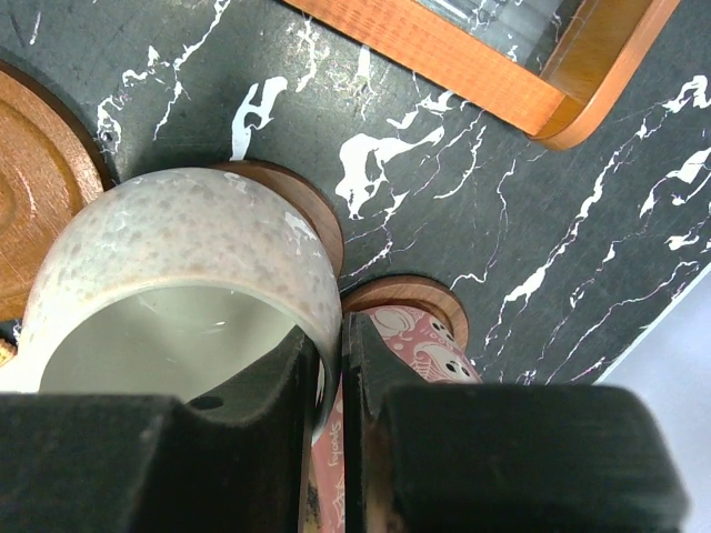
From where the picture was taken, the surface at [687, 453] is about 30 cm away.
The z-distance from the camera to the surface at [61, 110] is 16 cm.
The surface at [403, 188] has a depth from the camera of 21 cm.
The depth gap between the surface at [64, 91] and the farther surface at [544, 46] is 3 cm.
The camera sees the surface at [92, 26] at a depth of 15 cm.
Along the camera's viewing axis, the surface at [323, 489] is 16 cm out.
